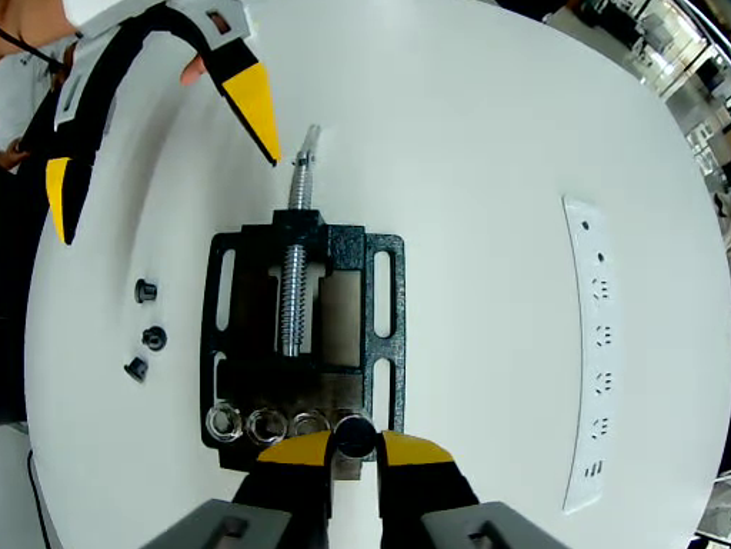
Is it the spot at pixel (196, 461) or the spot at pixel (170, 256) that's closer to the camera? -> spot at pixel (196, 461)
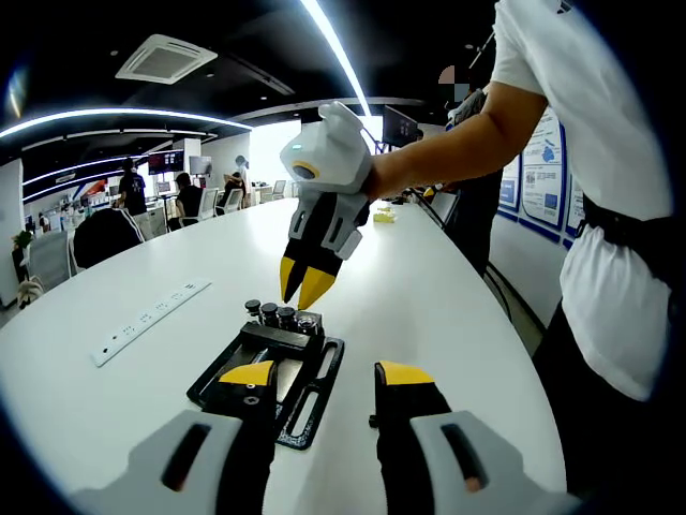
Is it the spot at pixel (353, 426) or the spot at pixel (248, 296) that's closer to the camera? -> spot at pixel (353, 426)
